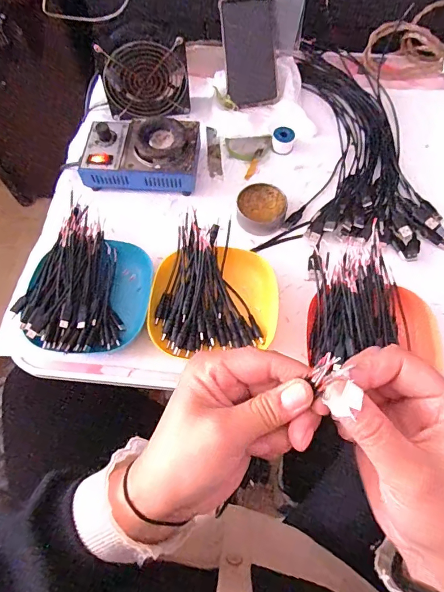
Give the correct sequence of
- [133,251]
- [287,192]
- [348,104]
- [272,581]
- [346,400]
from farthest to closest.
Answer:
[348,104], [287,192], [133,251], [272,581], [346,400]

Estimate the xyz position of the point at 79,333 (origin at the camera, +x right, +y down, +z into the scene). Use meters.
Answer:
(-0.149, 0.040, 0.427)

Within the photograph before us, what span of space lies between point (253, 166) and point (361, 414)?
428 millimetres

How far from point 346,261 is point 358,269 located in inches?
0.62

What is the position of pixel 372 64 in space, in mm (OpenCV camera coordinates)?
(239, -368, 648)

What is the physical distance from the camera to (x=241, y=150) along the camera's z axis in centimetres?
58.2

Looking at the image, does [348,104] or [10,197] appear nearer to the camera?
[348,104]

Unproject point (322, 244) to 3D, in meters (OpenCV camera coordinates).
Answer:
(0.122, -0.063, 0.498)

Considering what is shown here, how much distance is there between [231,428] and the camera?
22.4 cm

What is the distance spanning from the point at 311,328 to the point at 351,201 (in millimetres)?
187

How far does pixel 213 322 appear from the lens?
1.456 feet

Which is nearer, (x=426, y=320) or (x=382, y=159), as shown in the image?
(x=426, y=320)

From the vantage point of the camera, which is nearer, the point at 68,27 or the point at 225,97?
the point at 225,97

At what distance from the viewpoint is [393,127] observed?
599 millimetres

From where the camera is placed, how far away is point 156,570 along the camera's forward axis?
0.870 ft

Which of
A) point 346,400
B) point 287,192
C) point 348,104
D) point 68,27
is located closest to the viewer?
point 346,400

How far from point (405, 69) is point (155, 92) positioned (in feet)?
1.309

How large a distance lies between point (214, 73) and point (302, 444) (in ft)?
1.980

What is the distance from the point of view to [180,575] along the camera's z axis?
0.882ft

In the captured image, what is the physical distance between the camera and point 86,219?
18.98 inches

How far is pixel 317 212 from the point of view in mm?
524

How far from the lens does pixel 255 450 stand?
23.6 cm

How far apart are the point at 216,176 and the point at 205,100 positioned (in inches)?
5.69
